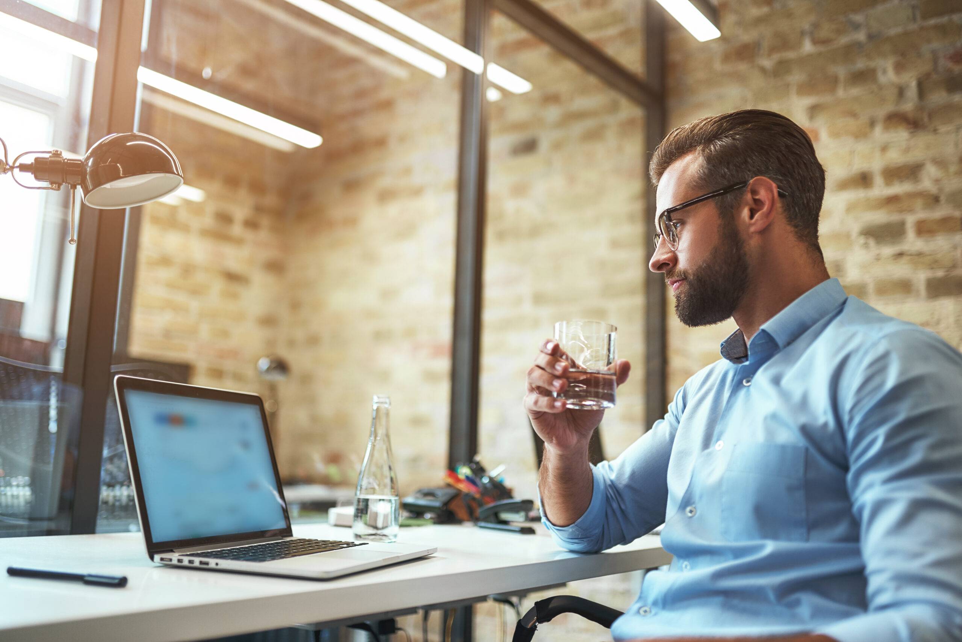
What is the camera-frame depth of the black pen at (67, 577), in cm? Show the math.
Edge pixels: (6, 572), (127, 582)
Real size across the view ≈ 14.0 cm
Apparent size = √((127 - 6)² + (582 - 572)²) = 121 px
Focal length ≈ 760 px
Distance = focal length × real size / apparent size = 760 × 14.0 / 121 = 87.9 cm
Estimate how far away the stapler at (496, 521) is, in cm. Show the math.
Edge pixels: (477, 526), (532, 527)
Real size across the view ≈ 13.4 cm
Apparent size = √((532 - 477)² + (527 - 526)²) = 55 px
Distance = focal length × real size / apparent size = 760 × 13.4 / 55 = 185.2 cm
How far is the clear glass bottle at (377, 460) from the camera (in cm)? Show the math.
Edge pixels: (375, 395), (375, 540)
Real size across the view ≈ 28.4 cm
Apparent size = 540 - 395 = 145 px
Distance = focal length × real size / apparent size = 760 × 28.4 / 145 = 148.9 cm
